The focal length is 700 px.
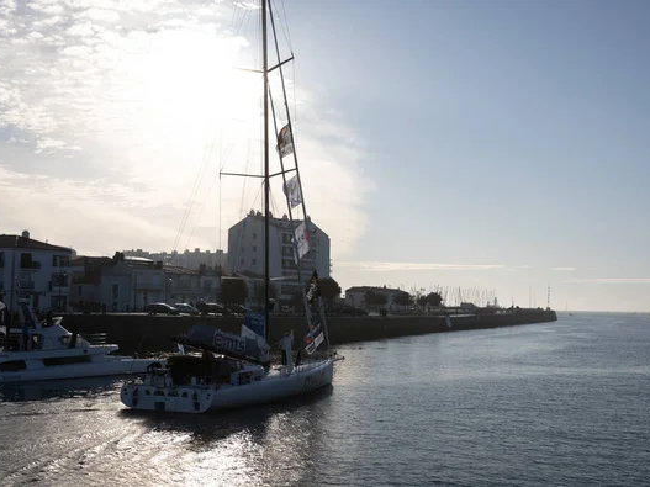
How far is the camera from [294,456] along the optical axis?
3198 centimetres

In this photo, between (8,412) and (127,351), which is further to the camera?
(127,351)

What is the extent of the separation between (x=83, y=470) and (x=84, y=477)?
1098mm

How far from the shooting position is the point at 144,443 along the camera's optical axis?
33163mm

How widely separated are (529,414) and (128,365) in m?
33.1

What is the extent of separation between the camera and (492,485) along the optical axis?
2793 cm

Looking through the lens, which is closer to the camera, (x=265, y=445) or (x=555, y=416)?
(x=265, y=445)

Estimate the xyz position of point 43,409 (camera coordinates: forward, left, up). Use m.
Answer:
(41.03, 16.44, -9.74)

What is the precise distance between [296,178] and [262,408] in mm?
16393

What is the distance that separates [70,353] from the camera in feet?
184

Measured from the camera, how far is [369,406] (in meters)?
45.9

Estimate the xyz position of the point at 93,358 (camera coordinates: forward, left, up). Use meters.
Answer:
(57.67, 19.07, -9.44)

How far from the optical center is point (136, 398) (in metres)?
40.3

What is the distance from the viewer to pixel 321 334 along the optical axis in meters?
49.3

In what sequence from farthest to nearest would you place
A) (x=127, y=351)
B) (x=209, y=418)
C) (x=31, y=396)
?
(x=127, y=351), (x=31, y=396), (x=209, y=418)

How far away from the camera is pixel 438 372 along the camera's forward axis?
2656 inches

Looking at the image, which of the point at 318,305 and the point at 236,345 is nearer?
the point at 236,345

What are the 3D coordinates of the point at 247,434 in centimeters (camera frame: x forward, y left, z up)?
(3600, 400, -986)

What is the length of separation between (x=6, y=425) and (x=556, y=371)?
175 feet

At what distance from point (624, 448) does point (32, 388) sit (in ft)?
128

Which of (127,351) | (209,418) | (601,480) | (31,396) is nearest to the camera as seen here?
(601,480)

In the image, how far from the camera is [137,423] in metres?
37.3

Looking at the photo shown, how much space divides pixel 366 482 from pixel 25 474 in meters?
13.5
